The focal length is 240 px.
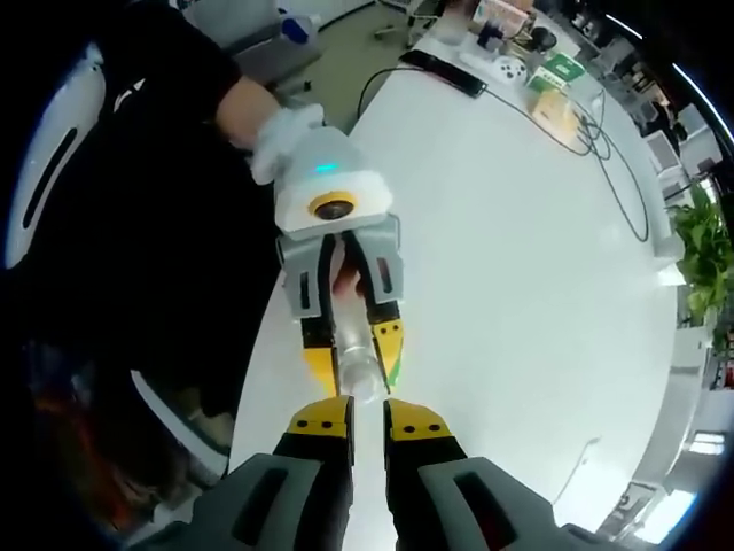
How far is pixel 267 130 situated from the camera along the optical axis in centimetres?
11.4

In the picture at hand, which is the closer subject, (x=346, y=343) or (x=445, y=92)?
(x=346, y=343)

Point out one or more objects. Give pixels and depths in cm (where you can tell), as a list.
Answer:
- white glove (281, 136): 11.4 cm
- table (551, 276): 27.4 cm
- dark sleeve (172, 69)

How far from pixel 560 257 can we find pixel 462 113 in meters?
0.26

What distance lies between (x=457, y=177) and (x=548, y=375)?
0.955ft

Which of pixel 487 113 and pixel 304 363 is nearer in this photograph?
pixel 304 363

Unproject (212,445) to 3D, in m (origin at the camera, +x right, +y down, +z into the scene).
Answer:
(-0.242, 0.238, 0.235)

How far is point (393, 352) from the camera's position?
16.8cm

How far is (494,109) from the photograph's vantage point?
0.31m

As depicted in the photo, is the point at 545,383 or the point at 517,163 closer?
the point at 545,383

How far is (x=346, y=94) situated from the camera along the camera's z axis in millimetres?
1159

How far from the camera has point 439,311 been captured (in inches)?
9.78

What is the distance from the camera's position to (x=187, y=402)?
0.782 feet

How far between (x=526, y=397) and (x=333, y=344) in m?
0.26

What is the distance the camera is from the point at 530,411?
0.24 m

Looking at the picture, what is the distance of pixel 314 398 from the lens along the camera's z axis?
0.724 ft

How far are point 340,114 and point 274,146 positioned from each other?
1.34m

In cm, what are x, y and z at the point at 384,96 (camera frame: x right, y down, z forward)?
(1.0, -27.5, 28.3)
